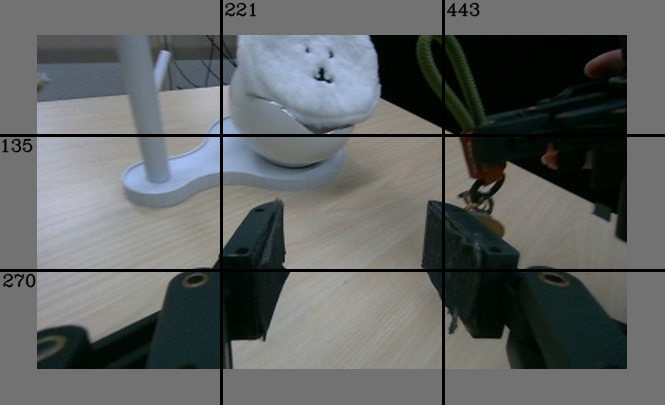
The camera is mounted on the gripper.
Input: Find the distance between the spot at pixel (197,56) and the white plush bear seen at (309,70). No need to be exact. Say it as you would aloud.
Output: one hundred fifty-four centimetres
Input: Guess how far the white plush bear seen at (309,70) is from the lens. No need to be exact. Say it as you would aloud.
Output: twenty-eight centimetres
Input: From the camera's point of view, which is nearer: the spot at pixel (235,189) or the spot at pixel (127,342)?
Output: the spot at pixel (127,342)
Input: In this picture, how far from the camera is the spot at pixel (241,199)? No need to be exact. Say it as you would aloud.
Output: twenty-nine centimetres
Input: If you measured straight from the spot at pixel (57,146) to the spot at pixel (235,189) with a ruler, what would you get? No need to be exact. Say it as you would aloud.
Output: eighteen centimetres
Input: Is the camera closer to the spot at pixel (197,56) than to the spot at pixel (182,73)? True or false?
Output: true
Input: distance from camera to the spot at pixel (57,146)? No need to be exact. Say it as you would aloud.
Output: thirty centimetres
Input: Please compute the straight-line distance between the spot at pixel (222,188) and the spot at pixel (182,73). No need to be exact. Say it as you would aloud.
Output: one hundred ninety-eight centimetres
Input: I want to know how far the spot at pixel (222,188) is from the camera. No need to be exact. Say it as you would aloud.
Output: thirty centimetres
